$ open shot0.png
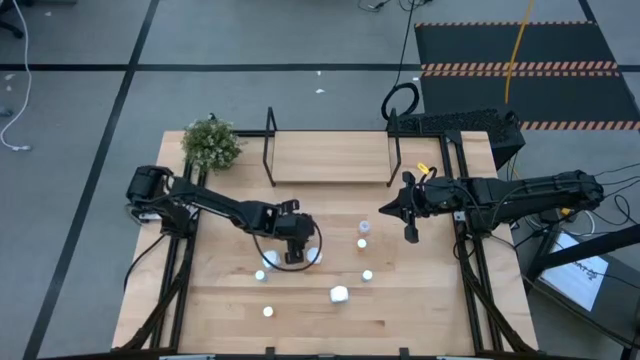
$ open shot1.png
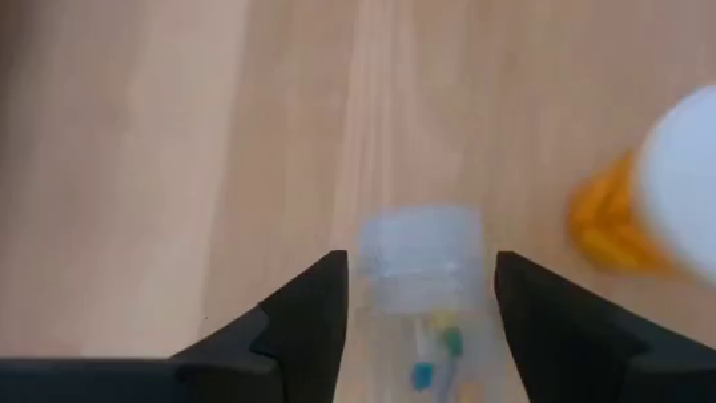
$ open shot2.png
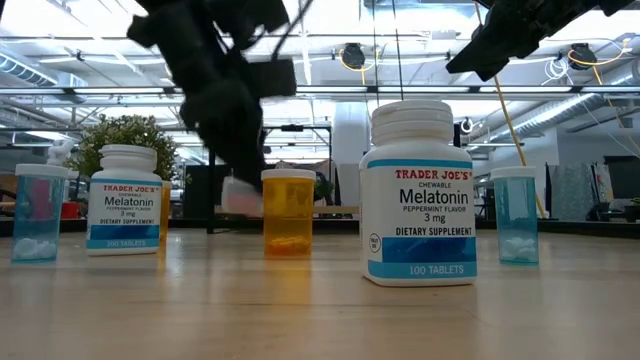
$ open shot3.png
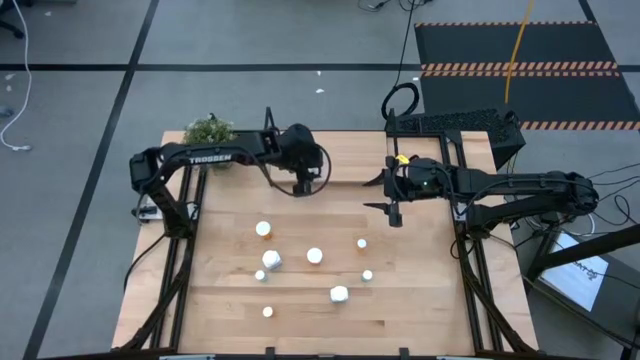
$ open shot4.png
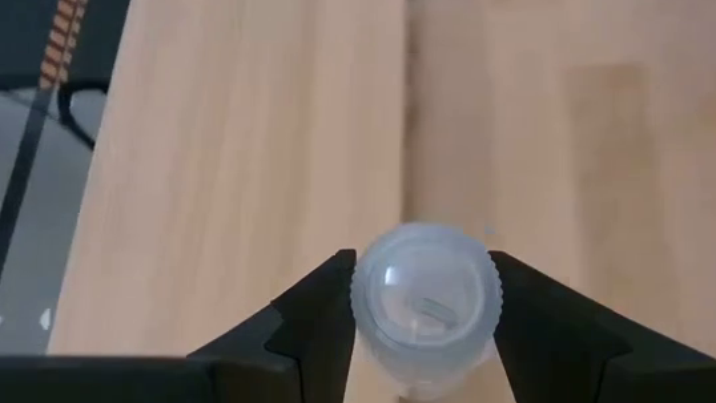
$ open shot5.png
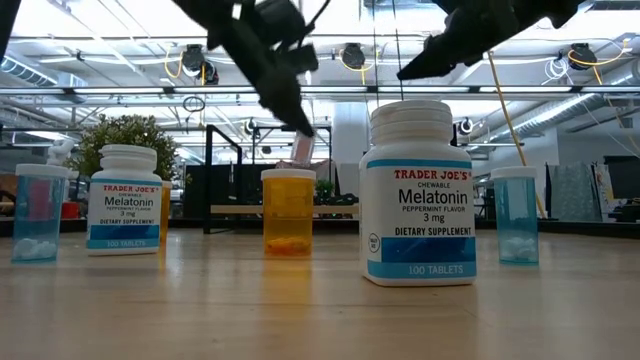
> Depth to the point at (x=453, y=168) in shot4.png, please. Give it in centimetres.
26.8 cm
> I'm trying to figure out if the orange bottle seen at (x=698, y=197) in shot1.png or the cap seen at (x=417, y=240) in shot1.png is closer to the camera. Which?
the orange bottle
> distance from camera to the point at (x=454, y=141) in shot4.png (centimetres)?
27.4 cm
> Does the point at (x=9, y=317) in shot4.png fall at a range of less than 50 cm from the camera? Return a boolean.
false
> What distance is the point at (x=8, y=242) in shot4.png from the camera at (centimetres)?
136.6 cm
